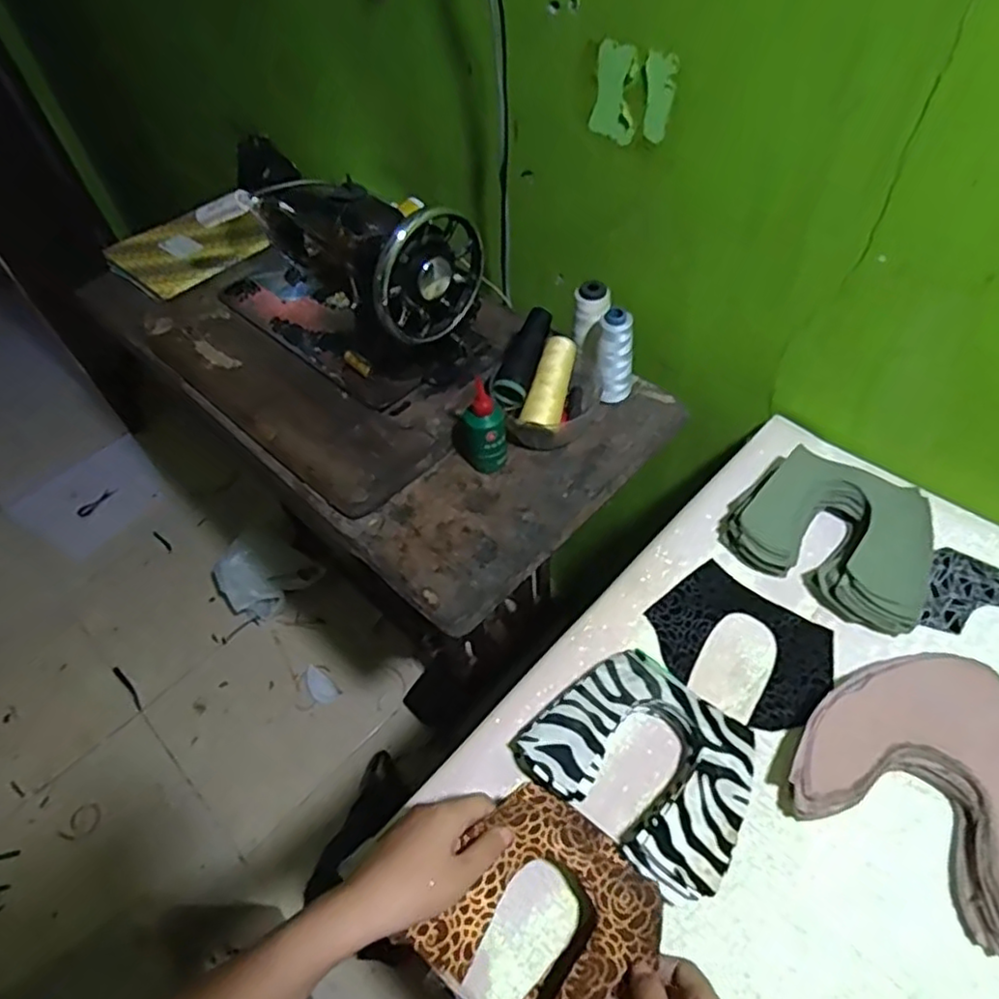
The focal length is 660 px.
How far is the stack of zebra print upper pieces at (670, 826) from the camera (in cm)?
50.9
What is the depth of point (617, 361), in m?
0.724
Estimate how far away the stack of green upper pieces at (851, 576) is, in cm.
60.9
